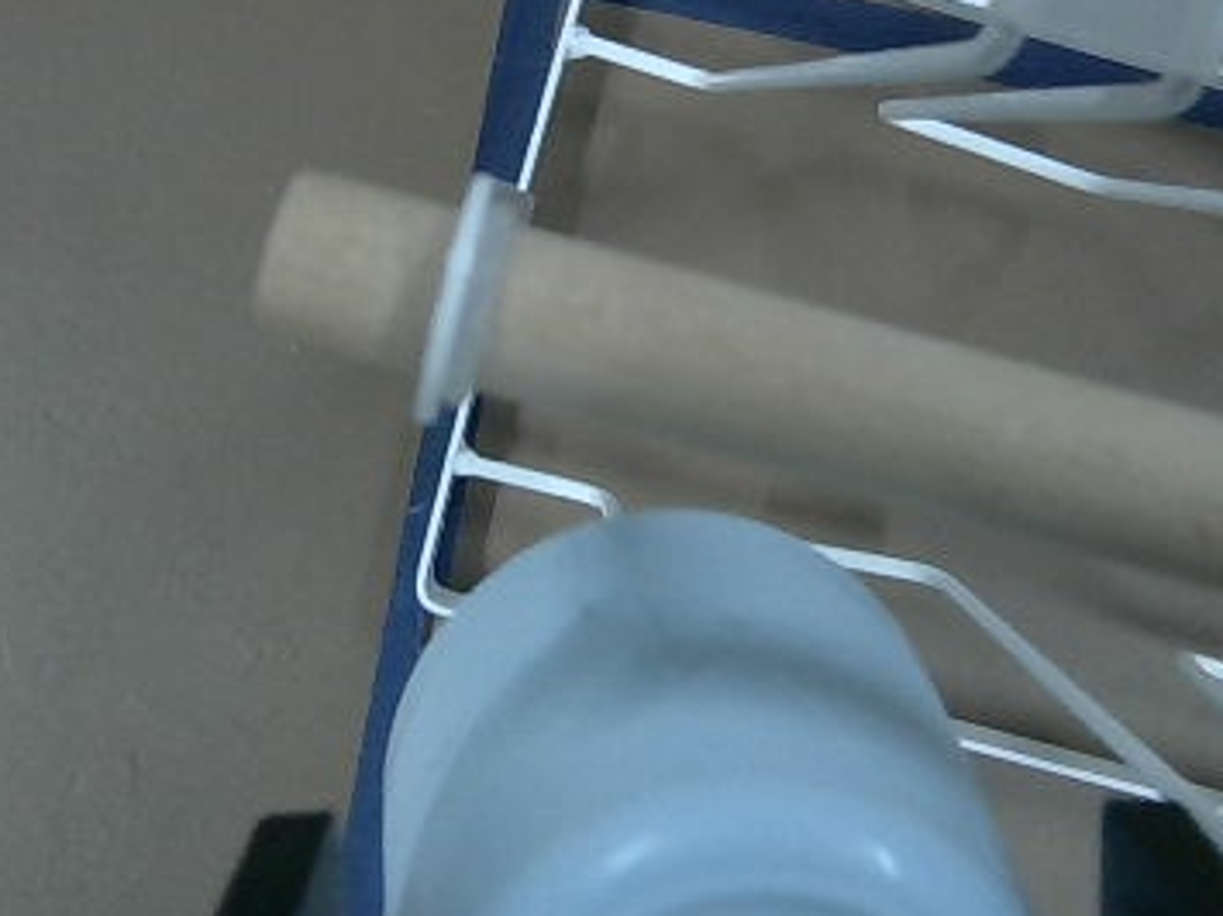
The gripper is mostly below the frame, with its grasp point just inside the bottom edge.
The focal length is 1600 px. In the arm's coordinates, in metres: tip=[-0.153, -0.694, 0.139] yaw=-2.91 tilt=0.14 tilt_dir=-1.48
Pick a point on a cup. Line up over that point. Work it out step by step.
Cup: at (694, 848)
Spot straight below the gripper: (714, 872)
Offset right in the image ~ -0.003 m
Offset up in the image ~ 0.008 m
Image right, in the arm's axes = (cos(yaw), sin(yaw)) = (cos(-2.91), sin(-2.91)) = (-0.973, -0.230)
Image up, in the arm's axes = (-sin(yaw), cos(yaw)) = (0.230, -0.973)
Move = offset right * image right + offset up * image up = -0.003 * (-0.973, -0.230) + 0.008 * (0.230, -0.973) = (0.005, -0.007) m
Target = tip + move = (-0.153, -0.694) + (0.005, -0.007) = (-0.148, -0.701) m
Length of the move = sqrt(0.005**2 + (-0.007)**2) = 0.009 m
Lined up before moving (within 0.02 m)? 0.009 < 0.02, so yes
